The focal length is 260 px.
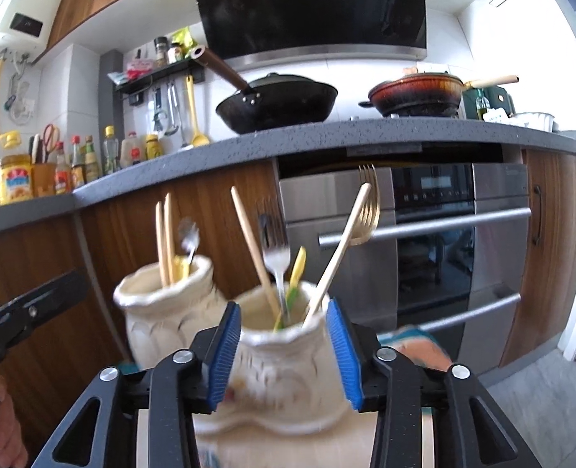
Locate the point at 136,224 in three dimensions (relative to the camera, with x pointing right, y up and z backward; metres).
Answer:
(-0.306, 0.022, -0.455)

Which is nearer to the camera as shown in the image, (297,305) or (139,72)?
(297,305)

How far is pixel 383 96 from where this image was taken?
25.29 inches

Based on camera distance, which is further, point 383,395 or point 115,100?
point 115,100

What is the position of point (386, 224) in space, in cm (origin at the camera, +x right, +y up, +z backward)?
(17.8, 1.9, -44.2)

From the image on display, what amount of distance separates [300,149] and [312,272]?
21.8cm

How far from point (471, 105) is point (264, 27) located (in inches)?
33.34

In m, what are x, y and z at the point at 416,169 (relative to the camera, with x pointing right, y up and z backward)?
(0.234, 0.120, -0.419)

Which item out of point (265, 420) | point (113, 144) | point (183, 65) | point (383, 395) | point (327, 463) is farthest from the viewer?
point (183, 65)

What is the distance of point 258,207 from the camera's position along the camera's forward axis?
443 millimetres

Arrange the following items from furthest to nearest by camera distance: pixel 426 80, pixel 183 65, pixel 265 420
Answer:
pixel 183 65, pixel 426 80, pixel 265 420

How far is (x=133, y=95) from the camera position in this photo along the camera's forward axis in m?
0.877

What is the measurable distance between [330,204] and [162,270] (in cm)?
30.6

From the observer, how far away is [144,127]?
931 millimetres

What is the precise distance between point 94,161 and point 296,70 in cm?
86.2

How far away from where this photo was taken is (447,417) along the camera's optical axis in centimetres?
5.1

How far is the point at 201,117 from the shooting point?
93.3 cm

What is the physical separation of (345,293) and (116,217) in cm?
49.1

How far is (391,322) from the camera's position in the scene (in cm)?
48.6

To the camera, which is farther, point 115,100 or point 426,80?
point 115,100

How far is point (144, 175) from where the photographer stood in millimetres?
406

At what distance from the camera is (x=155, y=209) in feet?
1.468

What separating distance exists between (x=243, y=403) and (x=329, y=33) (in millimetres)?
1104
